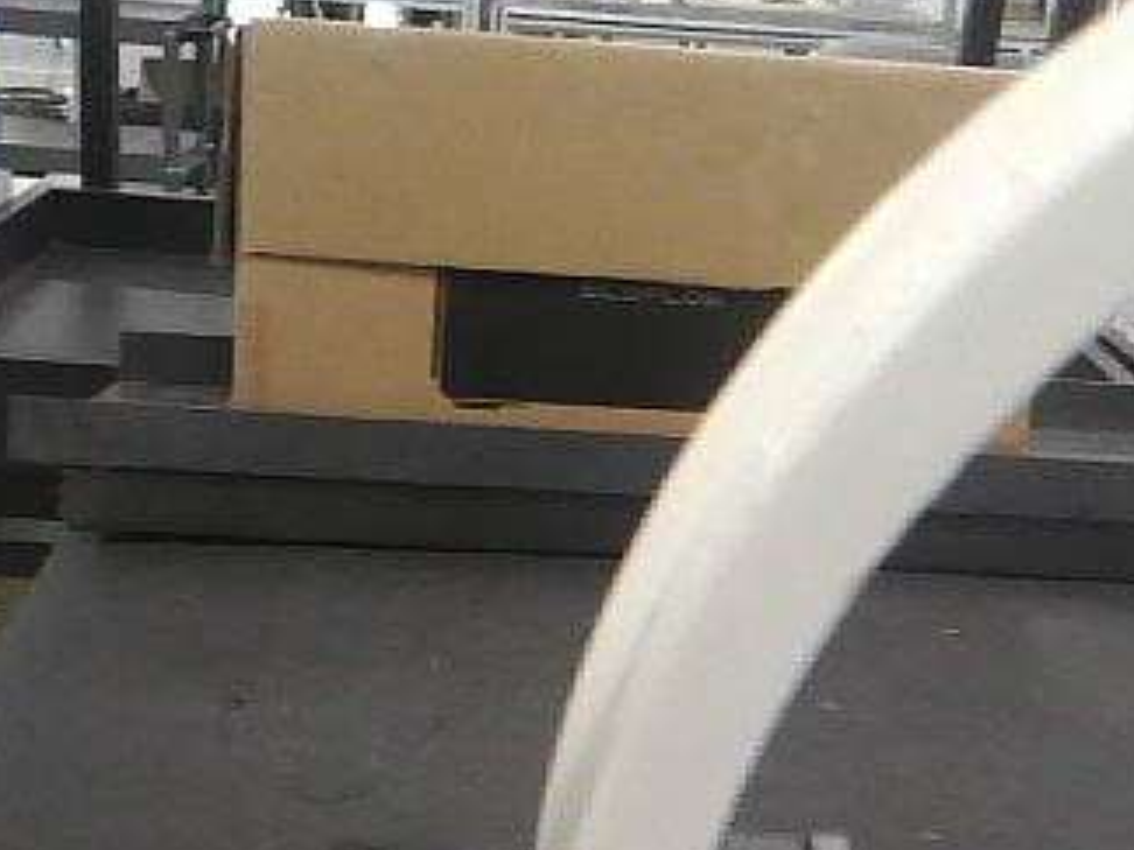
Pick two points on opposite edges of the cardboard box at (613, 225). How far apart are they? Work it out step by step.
Physical size: about 20.7 cm
Edge pixels: (599, 426), (626, 46)
Size in pixels = sqrt((626 - 599)^2 + (426 - 46)^2) = 381 px
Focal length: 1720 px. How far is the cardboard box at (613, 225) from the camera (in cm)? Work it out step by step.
Distance from the camera = focal length * physical size / size in pixels = 1720 * 20.7 / 381 = 93.4 cm
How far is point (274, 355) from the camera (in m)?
0.941
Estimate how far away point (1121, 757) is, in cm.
81.3
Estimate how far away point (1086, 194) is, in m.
0.081
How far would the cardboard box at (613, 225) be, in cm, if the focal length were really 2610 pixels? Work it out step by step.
Distance from the camera = focal length * physical size / size in pixels = 2610 * 20.7 / 381 = 141.8 cm
